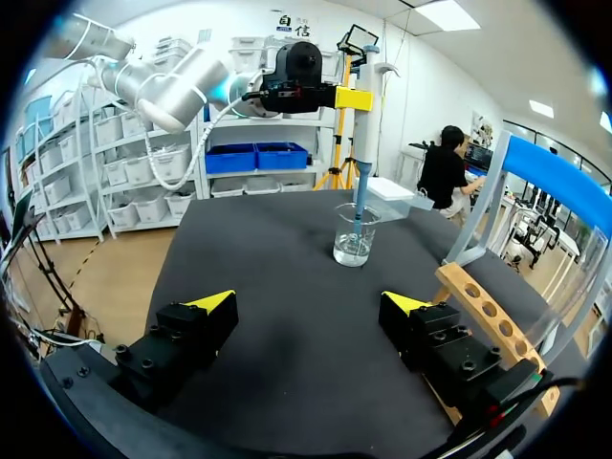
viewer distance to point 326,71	1.34 m
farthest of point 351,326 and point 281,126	point 281,126
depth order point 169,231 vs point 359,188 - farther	point 169,231
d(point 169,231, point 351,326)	2.01 m
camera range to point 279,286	0.26 m
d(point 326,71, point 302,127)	0.76 m
